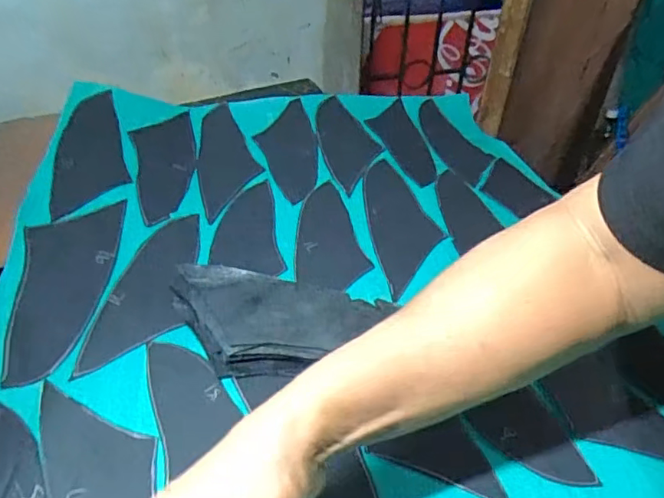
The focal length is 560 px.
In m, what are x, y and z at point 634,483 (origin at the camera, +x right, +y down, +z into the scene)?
(0.200, 0.155, 0.370)

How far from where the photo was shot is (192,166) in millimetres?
635

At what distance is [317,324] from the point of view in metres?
0.449

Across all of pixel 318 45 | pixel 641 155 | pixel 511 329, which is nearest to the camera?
pixel 641 155

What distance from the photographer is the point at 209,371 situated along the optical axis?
0.443 meters

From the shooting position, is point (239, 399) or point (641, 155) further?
point (239, 399)

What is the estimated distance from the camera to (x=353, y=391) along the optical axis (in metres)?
0.282

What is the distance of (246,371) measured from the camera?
438 millimetres

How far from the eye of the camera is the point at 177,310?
0.484 m

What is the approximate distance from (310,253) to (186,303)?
5.00 inches

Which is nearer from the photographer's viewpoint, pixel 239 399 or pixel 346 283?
pixel 239 399

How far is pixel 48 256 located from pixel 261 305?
192mm

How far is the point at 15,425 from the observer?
38.9 centimetres

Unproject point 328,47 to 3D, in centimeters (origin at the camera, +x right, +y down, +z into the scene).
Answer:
(-0.8, -47.9, 133.5)

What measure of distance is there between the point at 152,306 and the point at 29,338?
0.320ft

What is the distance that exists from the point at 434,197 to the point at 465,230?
0.057m

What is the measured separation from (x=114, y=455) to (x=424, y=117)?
0.537m

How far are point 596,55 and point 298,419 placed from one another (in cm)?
128.0

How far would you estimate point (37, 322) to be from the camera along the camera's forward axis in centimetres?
44.2

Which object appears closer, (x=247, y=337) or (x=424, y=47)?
(x=247, y=337)

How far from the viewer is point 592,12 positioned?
111.8 cm

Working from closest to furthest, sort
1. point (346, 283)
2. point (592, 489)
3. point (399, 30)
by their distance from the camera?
1. point (592, 489)
2. point (346, 283)
3. point (399, 30)

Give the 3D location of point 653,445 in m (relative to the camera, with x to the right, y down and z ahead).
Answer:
(0.228, 0.139, 0.397)
